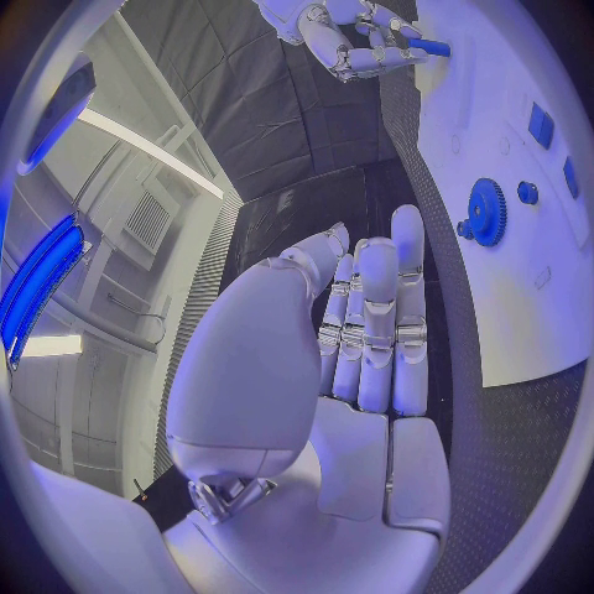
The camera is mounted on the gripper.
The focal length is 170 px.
1. What's the camera depth reading for the surface at x=163, y=192, in m?
1.38
2. How far away does the surface at x=261, y=198 sit from the point where this was shot, in m?
1.23
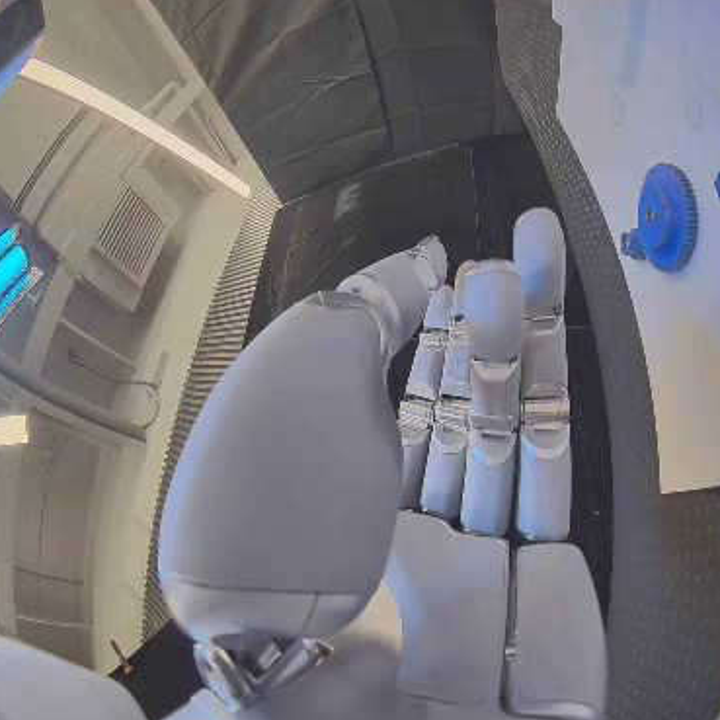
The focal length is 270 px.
3. What's the camera depth reading for the surface at x=170, y=281, in m?
1.63
4. How far away does the surface at x=360, y=176 sit from the point where this was shot, in m?
1.12
